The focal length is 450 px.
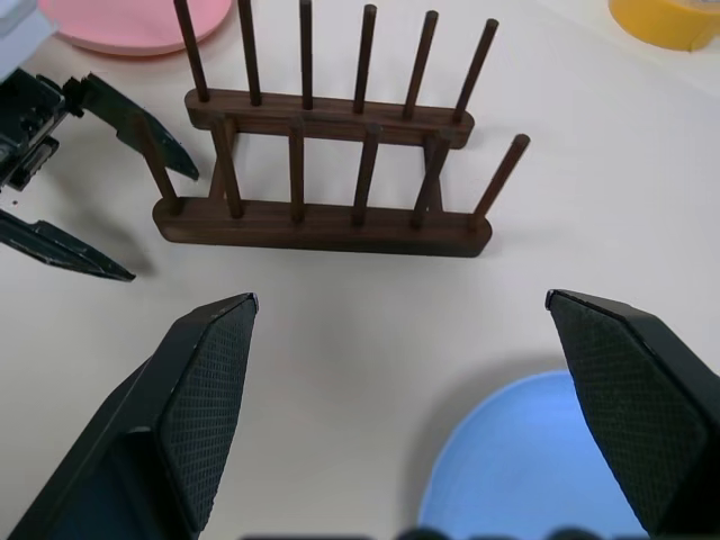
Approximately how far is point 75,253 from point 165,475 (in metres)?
0.186

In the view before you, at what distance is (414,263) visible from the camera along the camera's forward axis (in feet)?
0.917

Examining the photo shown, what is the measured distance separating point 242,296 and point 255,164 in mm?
217

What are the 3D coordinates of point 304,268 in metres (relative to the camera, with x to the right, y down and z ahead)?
(-0.031, -0.003, 0.270)

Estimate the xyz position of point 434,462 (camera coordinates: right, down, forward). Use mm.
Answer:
(41, 98, 228)

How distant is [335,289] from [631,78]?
13.30 inches

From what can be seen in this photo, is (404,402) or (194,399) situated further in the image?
(404,402)

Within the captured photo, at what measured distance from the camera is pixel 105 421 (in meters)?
0.061

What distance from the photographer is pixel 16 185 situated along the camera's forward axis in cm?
21.7

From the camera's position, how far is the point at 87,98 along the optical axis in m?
0.239

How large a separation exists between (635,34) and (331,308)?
409mm

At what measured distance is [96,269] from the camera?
0.716 ft

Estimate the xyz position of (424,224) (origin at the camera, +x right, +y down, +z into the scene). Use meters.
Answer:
(0.043, -0.029, 0.271)

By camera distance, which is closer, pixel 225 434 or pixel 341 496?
pixel 225 434

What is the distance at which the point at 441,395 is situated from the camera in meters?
0.244

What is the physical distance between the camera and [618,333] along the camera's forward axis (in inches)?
3.07

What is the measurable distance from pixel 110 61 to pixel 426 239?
267 mm

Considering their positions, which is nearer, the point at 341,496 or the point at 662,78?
the point at 341,496

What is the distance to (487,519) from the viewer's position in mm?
217

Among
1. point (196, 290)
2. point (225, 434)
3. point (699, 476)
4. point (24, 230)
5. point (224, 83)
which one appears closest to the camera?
point (699, 476)

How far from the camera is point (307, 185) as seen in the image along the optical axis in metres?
0.298

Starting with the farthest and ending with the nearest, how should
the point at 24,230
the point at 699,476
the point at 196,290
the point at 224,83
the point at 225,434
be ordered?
the point at 224,83 → the point at 196,290 → the point at 24,230 → the point at 225,434 → the point at 699,476

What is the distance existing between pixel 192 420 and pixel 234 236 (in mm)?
204
